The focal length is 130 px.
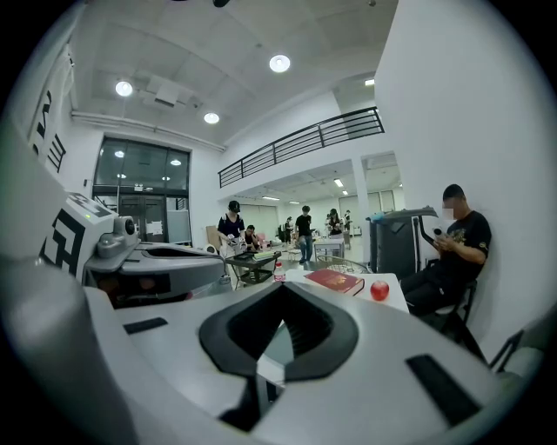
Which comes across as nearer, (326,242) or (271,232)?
(326,242)

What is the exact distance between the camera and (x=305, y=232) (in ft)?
11.532

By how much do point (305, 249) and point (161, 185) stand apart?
18.322 feet

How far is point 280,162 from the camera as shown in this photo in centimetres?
368.4

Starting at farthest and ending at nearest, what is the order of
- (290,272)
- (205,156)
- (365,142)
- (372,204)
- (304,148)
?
(372,204) → (205,156) → (304,148) → (365,142) → (290,272)

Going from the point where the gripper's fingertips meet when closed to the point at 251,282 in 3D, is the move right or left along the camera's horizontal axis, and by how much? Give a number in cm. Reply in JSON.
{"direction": "left", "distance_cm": 40.5}

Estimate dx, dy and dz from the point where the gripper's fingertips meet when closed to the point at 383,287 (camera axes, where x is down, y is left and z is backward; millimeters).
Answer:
(214, -411, -294)

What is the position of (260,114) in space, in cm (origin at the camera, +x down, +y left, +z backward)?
(-381.3, 72.9, -392.4)

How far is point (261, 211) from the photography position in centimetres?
695.4

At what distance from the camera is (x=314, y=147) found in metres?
3.221

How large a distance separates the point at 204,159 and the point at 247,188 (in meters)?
2.745

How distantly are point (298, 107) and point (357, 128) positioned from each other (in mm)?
2130

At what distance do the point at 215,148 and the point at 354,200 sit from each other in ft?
23.771

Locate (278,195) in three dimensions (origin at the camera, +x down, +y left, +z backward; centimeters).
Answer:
(-110.4, 8.8, -600.1)

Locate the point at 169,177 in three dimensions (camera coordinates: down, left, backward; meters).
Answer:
(-1.652, 4.390, -4.073)

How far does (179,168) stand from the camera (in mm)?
4420

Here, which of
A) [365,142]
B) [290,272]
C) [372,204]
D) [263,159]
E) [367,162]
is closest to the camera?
[290,272]

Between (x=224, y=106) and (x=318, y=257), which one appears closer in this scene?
(x=318, y=257)

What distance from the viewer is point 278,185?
4.613m

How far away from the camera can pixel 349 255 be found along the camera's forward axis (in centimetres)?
401.5

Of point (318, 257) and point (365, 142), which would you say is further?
point (318, 257)

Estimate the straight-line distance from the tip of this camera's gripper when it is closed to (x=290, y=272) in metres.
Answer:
0.862

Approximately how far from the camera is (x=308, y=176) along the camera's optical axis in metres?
3.872

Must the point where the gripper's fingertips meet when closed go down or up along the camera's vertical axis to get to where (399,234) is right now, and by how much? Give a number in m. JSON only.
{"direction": "down", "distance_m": 0.089}

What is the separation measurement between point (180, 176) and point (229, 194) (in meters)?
2.256

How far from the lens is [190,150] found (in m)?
4.546

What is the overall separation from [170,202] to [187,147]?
2375 mm
